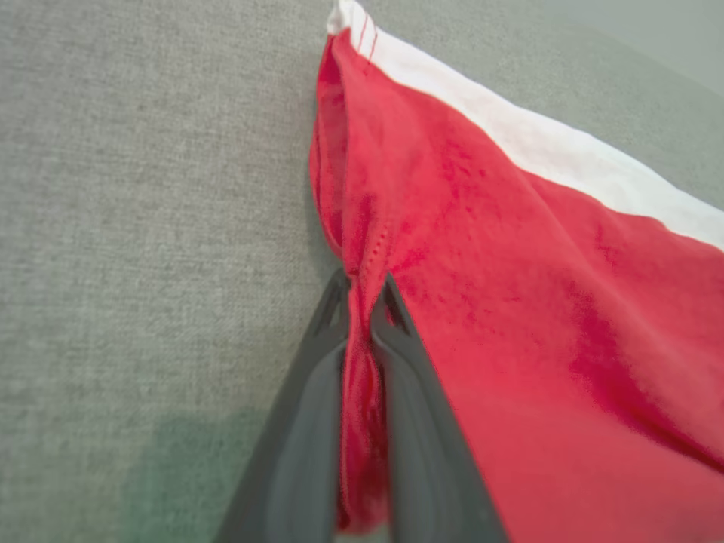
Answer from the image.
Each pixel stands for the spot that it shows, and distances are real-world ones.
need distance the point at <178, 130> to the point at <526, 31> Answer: Roughly 23.8 cm.
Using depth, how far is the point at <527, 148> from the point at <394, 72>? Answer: Roughly 7.3 cm.
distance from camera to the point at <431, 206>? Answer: Roughly 13.3 cm.
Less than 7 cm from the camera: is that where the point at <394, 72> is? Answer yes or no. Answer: No.
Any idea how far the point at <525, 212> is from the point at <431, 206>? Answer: Roughly 4.0 cm.
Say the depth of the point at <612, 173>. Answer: Roughly 19.5 cm.
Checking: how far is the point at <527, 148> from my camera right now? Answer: Roughly 17.3 cm.
